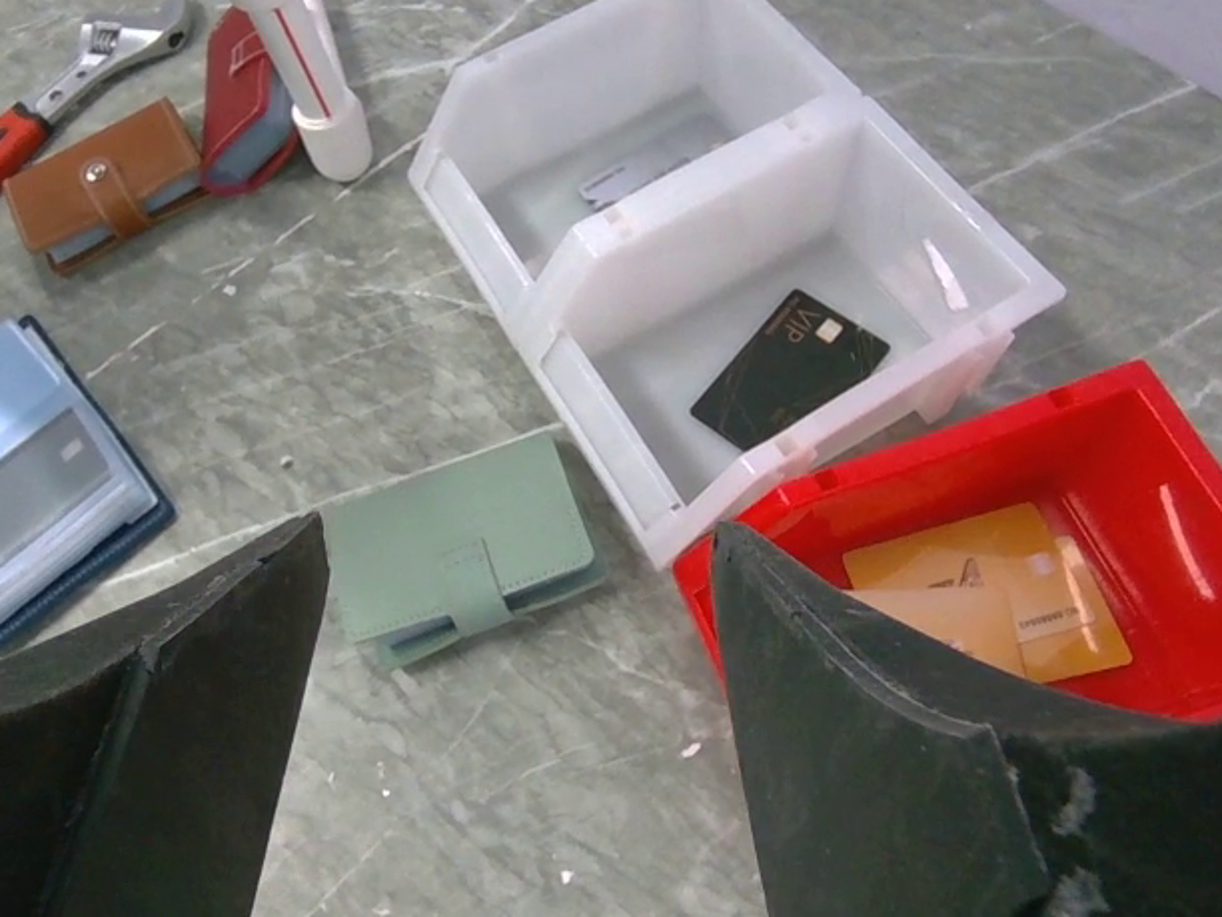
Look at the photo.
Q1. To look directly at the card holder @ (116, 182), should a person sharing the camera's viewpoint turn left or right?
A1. left

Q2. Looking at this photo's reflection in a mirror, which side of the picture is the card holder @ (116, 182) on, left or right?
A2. right

